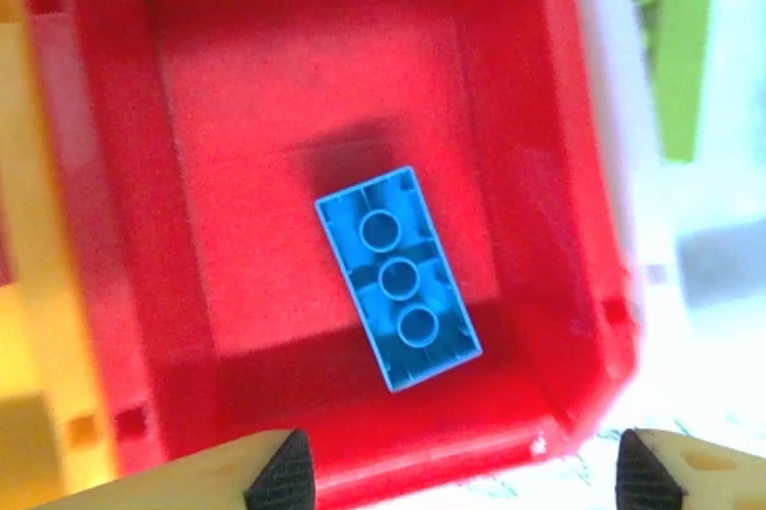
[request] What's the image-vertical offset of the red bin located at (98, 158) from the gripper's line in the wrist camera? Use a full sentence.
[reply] In the wrist camera image, the vertical offset of the red bin located at (98, 158) from the gripper's pointing line is 26 millimetres up.
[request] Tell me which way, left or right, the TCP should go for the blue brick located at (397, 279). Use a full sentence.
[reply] Relative to the gripper, the blue brick located at (397, 279) is on the left.
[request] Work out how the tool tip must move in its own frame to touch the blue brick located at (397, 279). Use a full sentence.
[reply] Measured from the fingertips in the gripper's frame, the blue brick located at (397, 279) lies 19 millimetres left, 34 millimetres down and 107 millimetres forward.
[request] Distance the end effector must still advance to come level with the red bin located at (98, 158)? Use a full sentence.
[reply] The fingertips would come level with the red bin located at (98, 158) after a forward move of 55 millimetres.
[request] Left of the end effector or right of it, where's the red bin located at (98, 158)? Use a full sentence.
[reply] To line up with the red bin located at (98, 158), the gripper must shift left.
